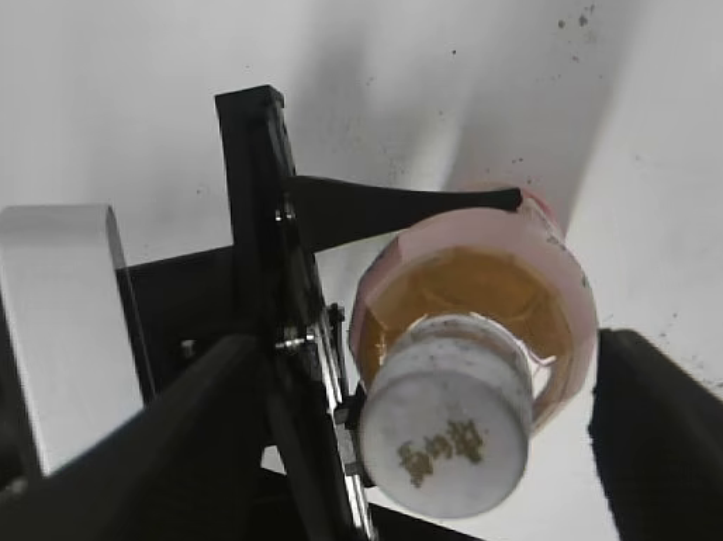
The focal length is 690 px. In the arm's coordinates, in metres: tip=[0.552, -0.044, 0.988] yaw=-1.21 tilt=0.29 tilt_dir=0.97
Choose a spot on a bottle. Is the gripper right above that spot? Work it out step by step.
Bottle: pixel (471, 335)
Where the gripper would land: (430, 383)
Offset right in the picture ≈ 0.006 m
Offset up in the picture ≈ 0.007 m
Picture right, in the arm's axes = (cos(yaw), sin(yaw)) = (cos(-1.21), sin(-1.21)) = (0.353, -0.936)
Picture up, in the arm's axes = (-sin(yaw), cos(yaw)) = (0.936, 0.353)
Move = offset right × picture right + offset up × picture up = 0.006 × (0.353, -0.936) + 0.007 × (0.936, 0.353) = (0.009, -0.003) m
New position = tip + move = (0.552, -0.044) + (0.009, -0.003) = (0.561, -0.047) m
Length of the move = √(0.009² + (-0.003)²) = 0.009 m
Lined up (within 0.02 m)? 0.009 < 0.02, so yes
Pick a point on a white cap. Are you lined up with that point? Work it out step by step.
White cap: pixel (443, 434)
Where the gripper would land: (430, 383)
Offset right in the picture ≈ 0.003 m
Offset up in the picture ≈ -0.007 m
Picture right, in the arm's axes = (cos(yaw), sin(yaw)) = (cos(-1.21), sin(-1.21)) = (0.353, -0.936)
Picture up, in the arm's axes = (-sin(yaw), cos(yaw)) = (0.936, 0.353)
Move = offset right × picture right + offset up × picture up = 0.003 × (0.353, -0.936) + (-0.007) × (0.936, 0.353) = (-0.005, -0.005) m
New position = tip + move = (0.552, -0.044) + (-0.005, -0.005) = (0.547, -0.049) m
Length of the move = √((-0.005)² + (-0.005)²) = 0.007 m
Lined up (within 0.02 m)? 0.007 < 0.02, so yes
